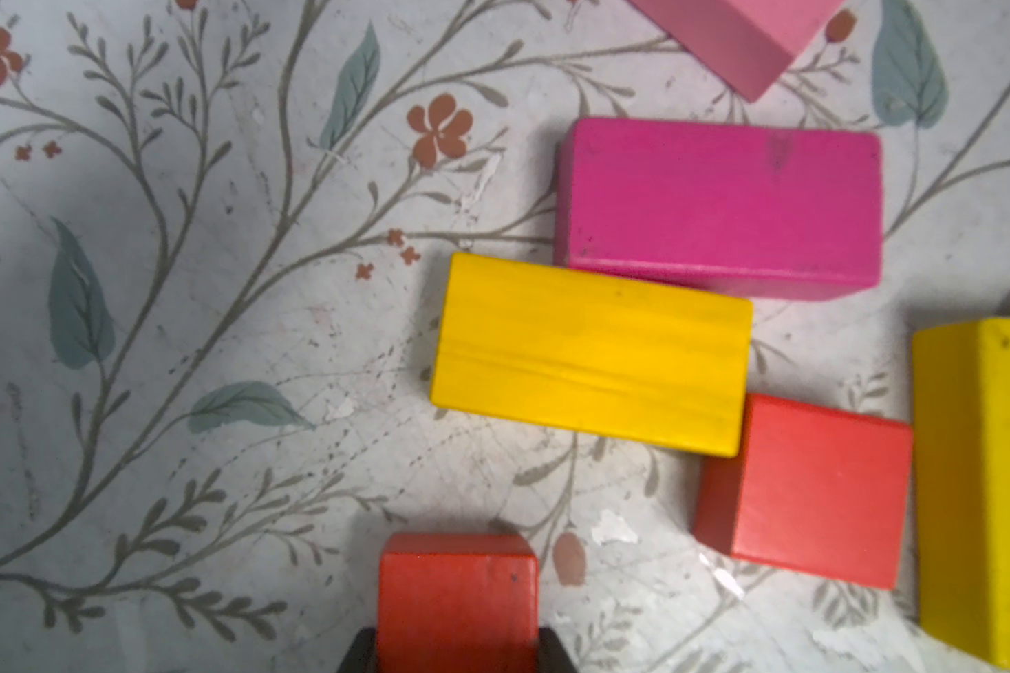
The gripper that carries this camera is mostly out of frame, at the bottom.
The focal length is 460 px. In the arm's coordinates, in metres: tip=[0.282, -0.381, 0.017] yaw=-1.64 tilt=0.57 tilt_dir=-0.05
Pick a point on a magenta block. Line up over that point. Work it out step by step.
Magenta block: pixel (720, 206)
Going straight down, the gripper lands at: (451, 650)
Gap right in the image ≈ 0.052 m
Gap up in the image ≈ 0.082 m
Image right, in the arm's axes = (cos(yaw), sin(yaw)) = (cos(-1.64), sin(-1.64)) = (-0.069, -0.998)
Image up, in the arm's axes = (-sin(yaw), cos(yaw)) = (0.998, -0.069)
Move = gap right × image right + gap up × image up = 0.052 × (-0.069, -0.998) + 0.082 × (0.998, -0.069) = (0.078, -0.058) m
Goal = tip + move = (0.282, -0.381) + (0.078, -0.058) = (0.360, -0.439) m
Length of the move = √(0.078² + (-0.058)²) = 0.097 m
Lined up before moving (within 0.02 m)? 0.097 ≥ 0.02, so no
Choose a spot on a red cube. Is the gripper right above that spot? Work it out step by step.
Red cube: pixel (806, 491)
Going straight down, the gripper lands at: (451, 650)
Gap right in the image ≈ 0.066 m
Gap up in the image ≈ 0.032 m
Image right, in the arm's axes = (cos(yaw), sin(yaw)) = (cos(-1.64), sin(-1.64)) = (-0.069, -0.998)
Image up, in the arm's axes = (-sin(yaw), cos(yaw)) = (0.998, -0.069)
Move = gap right × image right + gap up × image up = 0.066 × (-0.069, -0.998) + 0.032 × (0.998, -0.069) = (0.027, -0.068) m
Goal = tip + move = (0.282, -0.381) + (0.027, -0.068) = (0.309, -0.449) m
Length of the move = √(0.027² + (-0.068)²) = 0.073 m
Lined up (within 0.02 m)? 0.073 ≥ 0.02, so no
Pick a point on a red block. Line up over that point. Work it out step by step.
Red block: pixel (455, 586)
Going straight down, the gripper lands at: (451, 650)
Gap right in the image ≈ 0.001 m
Gap up in the image ≈ 0.016 m
Image right, in the arm's axes = (cos(yaw), sin(yaw)) = (cos(-1.64), sin(-1.64)) = (-0.069, -0.998)
Image up, in the arm's axes = (-sin(yaw), cos(yaw)) = (0.998, -0.069)
Move = gap right × image right + gap up × image up = 0.001 × (-0.069, -0.998) + 0.016 × (0.998, -0.069) = (0.016, -0.002) m
Goal = tip + move = (0.282, -0.381) + (0.016, -0.002) = (0.298, -0.383) m
Length of the move = √(0.016² + (-0.002)²) = 0.016 m
Lined up before moving (within 0.02 m)? 0.016 < 0.02, so yes
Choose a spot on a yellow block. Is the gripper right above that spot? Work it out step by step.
Yellow block: pixel (591, 351)
Going straight down, the gripper lands at: (451, 650)
Gap right in the image ≈ 0.027 m
Gap up in the image ≈ 0.056 m
Image right, in the arm's axes = (cos(yaw), sin(yaw)) = (cos(-1.64), sin(-1.64)) = (-0.069, -0.998)
Image up, in the arm's axes = (-sin(yaw), cos(yaw)) = (0.998, -0.069)
Move = gap right × image right + gap up × image up = 0.027 × (-0.069, -0.998) + 0.056 × (0.998, -0.069) = (0.054, -0.031) m
Goal = tip + move = (0.282, -0.381) + (0.054, -0.031) = (0.336, -0.412) m
Length of the move = √(0.054² + (-0.031)²) = 0.062 m
Lined up (within 0.02 m)? 0.062 ≥ 0.02, so no
